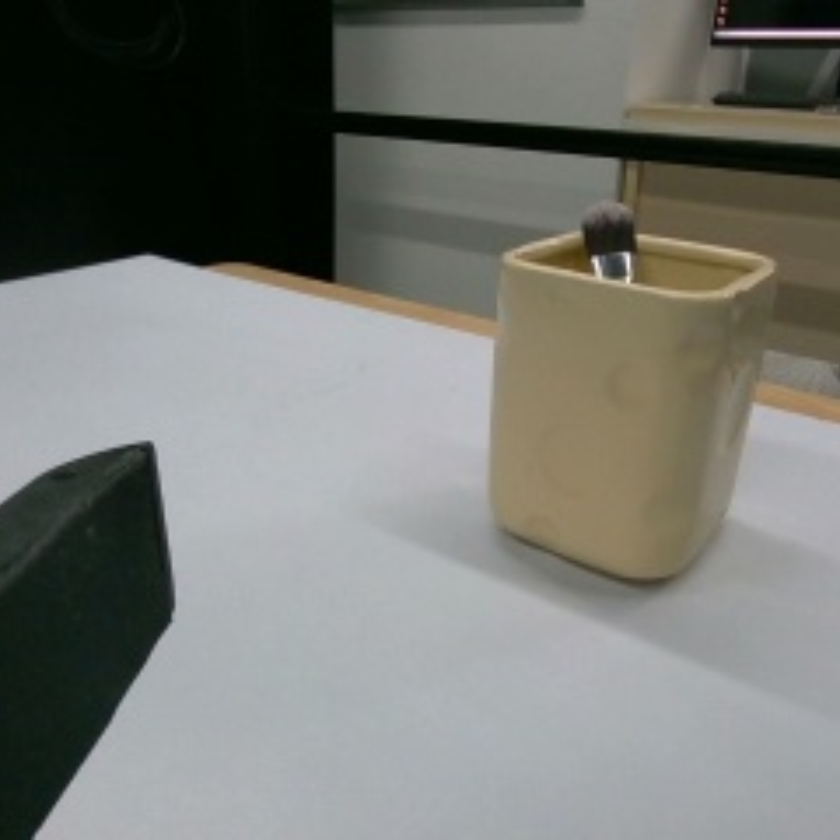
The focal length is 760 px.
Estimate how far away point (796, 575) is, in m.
0.278
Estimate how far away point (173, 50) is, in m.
1.506
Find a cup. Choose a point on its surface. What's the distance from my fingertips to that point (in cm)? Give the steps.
Where the fingertips would meet: pixel (527, 463), depth ≈ 11.2 cm
Cup: pixel (624, 358), depth ≈ 23.6 cm
Forward = object depth - fingertip depth = 23.6 - 11.2 = 12.4 cm
Right of the fingertips ≈ 4.0 cm
Down from the fingertips ≈ -2.5 cm
Total distance = √(forward² + right² + down²) = √(12.4² + 4.0² + (-2.5)²) = 13.3 cm
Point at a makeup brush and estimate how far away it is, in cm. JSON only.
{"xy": [610, 246], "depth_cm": 29.7}
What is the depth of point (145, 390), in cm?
42.1
